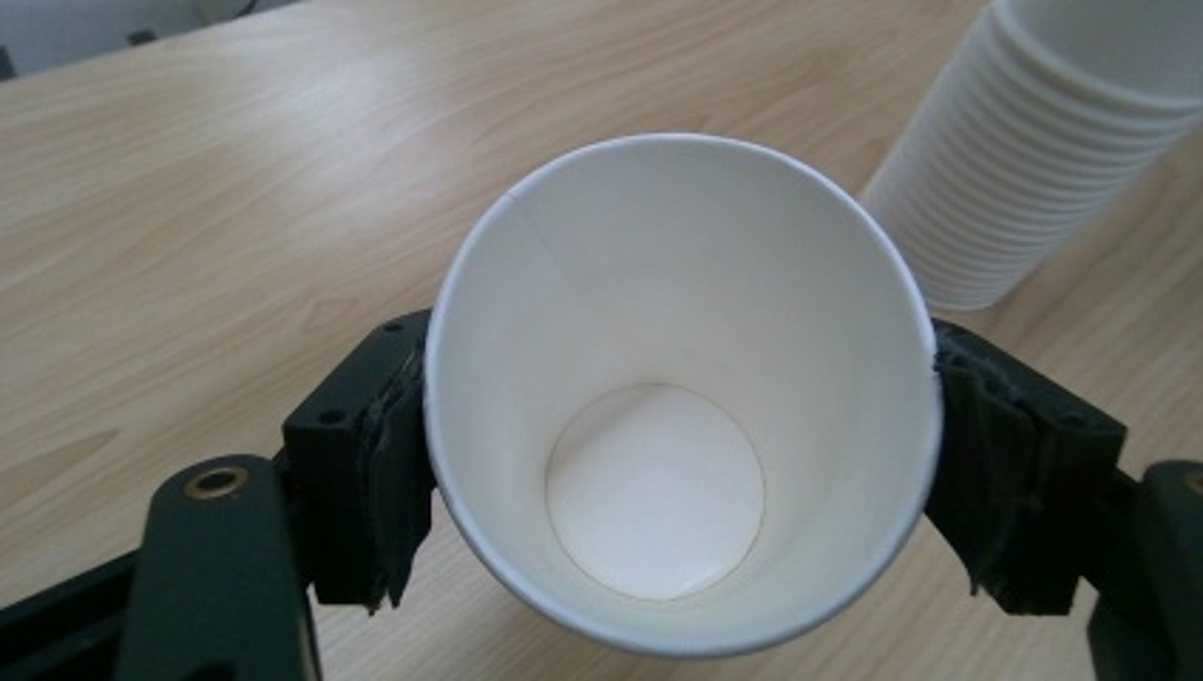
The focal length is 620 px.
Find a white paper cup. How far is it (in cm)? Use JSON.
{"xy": [682, 392], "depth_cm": 15.5}
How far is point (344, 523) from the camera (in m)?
0.071
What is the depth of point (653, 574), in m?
0.126
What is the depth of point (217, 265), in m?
0.229
